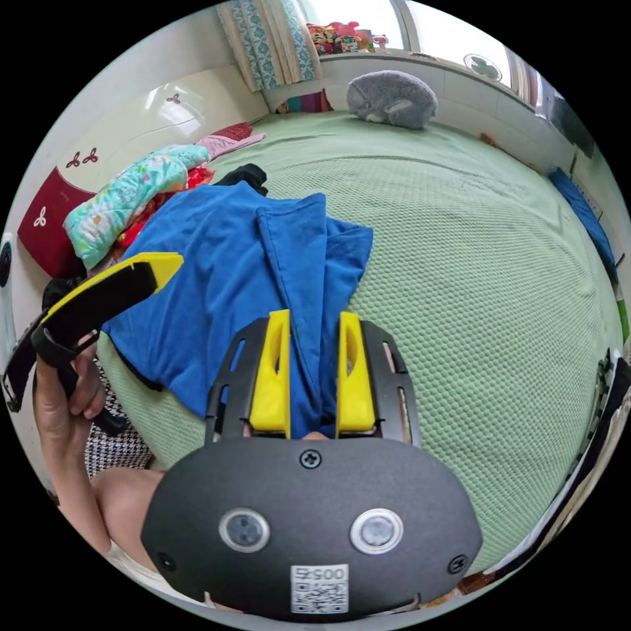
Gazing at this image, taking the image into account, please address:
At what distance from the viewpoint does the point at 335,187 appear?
23.0 cm

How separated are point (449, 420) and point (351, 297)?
131 millimetres

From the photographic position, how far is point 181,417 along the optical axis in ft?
0.484

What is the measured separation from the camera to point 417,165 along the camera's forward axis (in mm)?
242

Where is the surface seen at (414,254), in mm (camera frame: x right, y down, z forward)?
(97, -66, 164)

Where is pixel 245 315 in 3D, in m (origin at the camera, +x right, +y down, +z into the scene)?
(-0.061, -0.004, 0.147)

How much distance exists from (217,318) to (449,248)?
0.240m

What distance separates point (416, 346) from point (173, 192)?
2.054ft

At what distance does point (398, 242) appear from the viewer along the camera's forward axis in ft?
0.567

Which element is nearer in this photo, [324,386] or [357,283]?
[324,386]

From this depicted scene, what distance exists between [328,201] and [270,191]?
4.34 inches

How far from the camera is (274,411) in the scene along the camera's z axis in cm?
6.4

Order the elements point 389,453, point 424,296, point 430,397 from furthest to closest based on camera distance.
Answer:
point 424,296 > point 430,397 > point 389,453

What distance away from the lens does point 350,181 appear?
0.232m

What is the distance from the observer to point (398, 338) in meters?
0.139

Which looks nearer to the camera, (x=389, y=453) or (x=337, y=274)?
(x=389, y=453)

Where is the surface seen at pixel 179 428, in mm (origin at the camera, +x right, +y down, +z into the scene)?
(-150, 117, 143)

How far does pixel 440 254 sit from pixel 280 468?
0.212 meters

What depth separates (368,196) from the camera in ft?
0.688

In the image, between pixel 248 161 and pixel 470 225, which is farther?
pixel 248 161

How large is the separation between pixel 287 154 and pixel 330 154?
0.120 m

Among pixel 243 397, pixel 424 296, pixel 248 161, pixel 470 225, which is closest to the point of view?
pixel 243 397

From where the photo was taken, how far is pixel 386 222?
18.6cm
